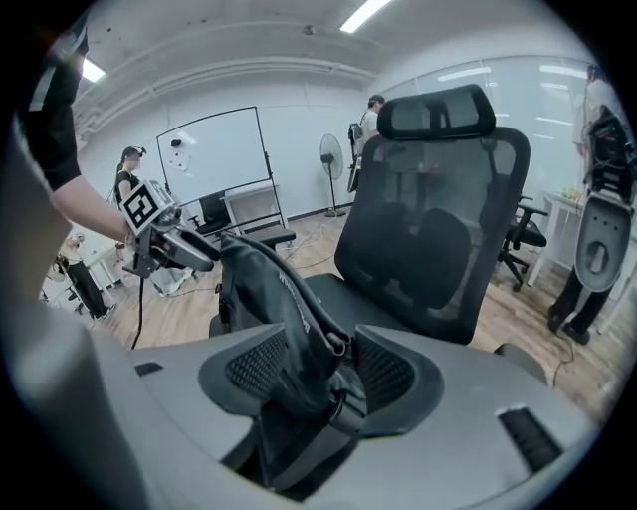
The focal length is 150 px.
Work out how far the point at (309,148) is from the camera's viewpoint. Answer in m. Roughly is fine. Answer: 2.57 m
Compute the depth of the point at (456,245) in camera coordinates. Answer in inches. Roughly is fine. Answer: 11 in
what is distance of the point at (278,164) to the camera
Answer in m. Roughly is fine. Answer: 2.48 m
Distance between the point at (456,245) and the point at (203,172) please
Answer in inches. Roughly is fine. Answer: 85 in
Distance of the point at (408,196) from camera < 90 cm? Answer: yes
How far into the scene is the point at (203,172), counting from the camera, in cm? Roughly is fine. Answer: 136 cm
